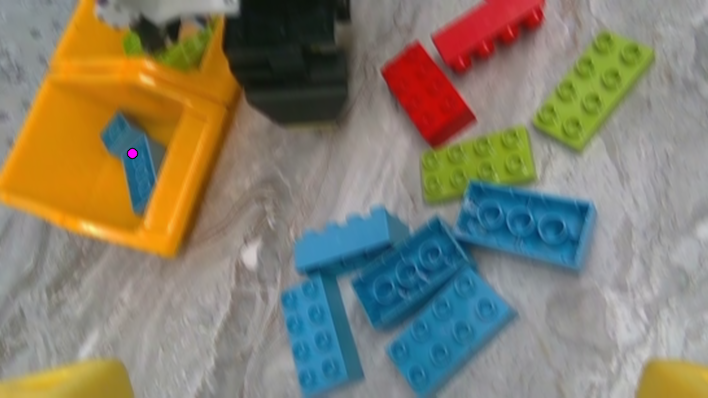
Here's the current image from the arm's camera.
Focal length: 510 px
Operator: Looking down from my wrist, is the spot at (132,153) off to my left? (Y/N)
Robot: Y
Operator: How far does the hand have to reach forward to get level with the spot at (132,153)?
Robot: Around 0.329 meters
